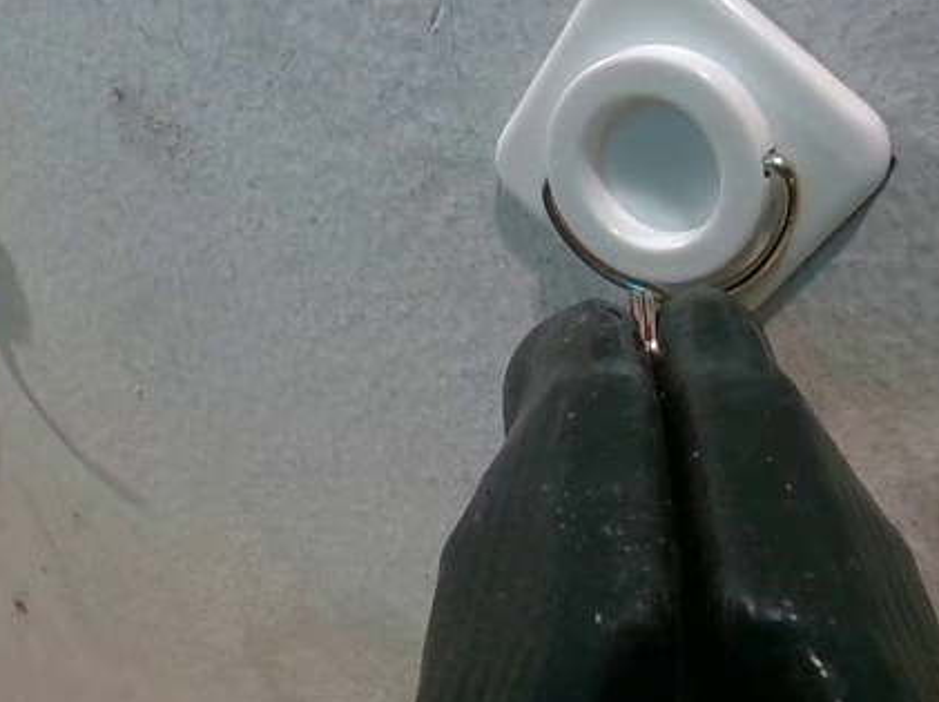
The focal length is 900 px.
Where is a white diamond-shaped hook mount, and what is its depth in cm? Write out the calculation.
Pixel: (659, 114)
Opposite edges: (559, 37), (811, 253)
Size in pixels = √((811 − 559)² + (253 − 37)²) = 332 px
True size ≈ 4.1 cm
Depth = focal length × true size ÷ size in pixels = 900 × 4.1 ÷ 332 = 11.1 cm
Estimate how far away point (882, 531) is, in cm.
6.8
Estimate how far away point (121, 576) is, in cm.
26.8
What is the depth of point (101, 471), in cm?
24.6
